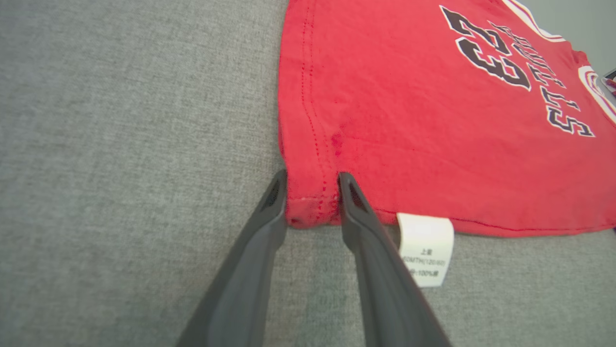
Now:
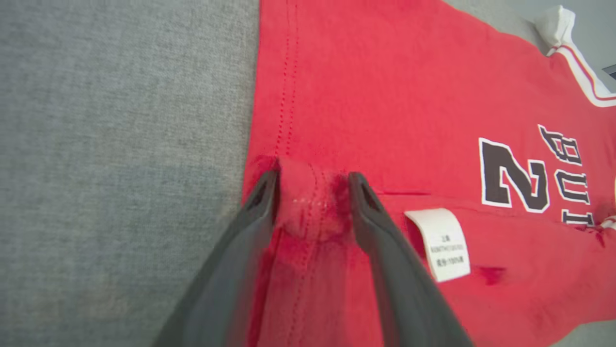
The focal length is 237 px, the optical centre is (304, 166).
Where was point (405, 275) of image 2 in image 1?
on the gripper
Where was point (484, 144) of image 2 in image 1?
[444, 8]
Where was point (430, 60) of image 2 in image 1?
out of view
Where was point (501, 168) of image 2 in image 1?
[462, 22]
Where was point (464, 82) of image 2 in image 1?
out of view
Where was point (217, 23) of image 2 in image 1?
out of view
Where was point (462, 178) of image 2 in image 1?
[432, 13]
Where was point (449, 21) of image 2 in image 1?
out of view
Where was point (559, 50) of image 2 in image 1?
out of view
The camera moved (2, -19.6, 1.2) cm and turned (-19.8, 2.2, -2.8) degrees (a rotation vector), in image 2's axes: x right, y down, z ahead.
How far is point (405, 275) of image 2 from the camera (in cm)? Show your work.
In image 1: it moves with the camera, so can't triangulate
Depth by eye ≈ 6.2 cm
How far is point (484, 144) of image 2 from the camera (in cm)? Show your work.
In image 1: (444, 8)
Lens distortion: small
Without the rotation = (444, 8) rotated by (19.8, -2.2, 2.8) degrees = (494, -135)
Disparity in y = -135 − 144 = -279 px
Pixels from centre = -135 − 166 = -301 px
Depth = (focal length × move down − pixels from centre × move ahead) / disparity = (237 × (-19.6) − (-301) × 1.2) / (-279) = (-4645.2 − (-361.2)) / (-279) = -4284 / (-279) = 15.4 cm
